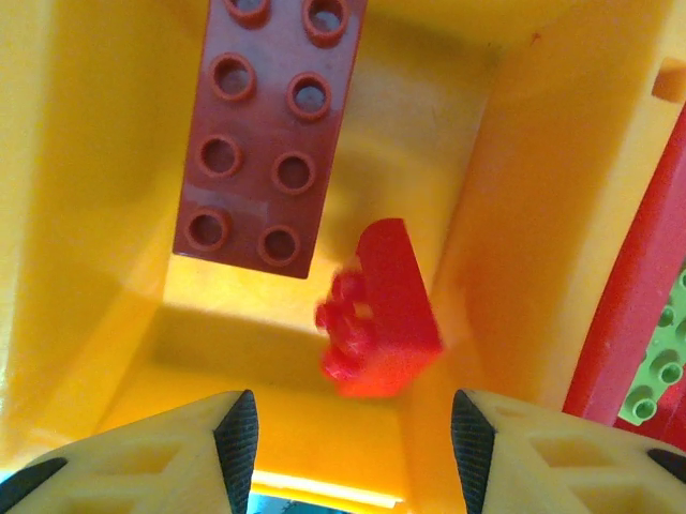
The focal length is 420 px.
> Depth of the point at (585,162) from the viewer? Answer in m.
0.086
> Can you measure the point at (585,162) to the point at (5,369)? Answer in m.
0.122
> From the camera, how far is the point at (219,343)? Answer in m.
0.160
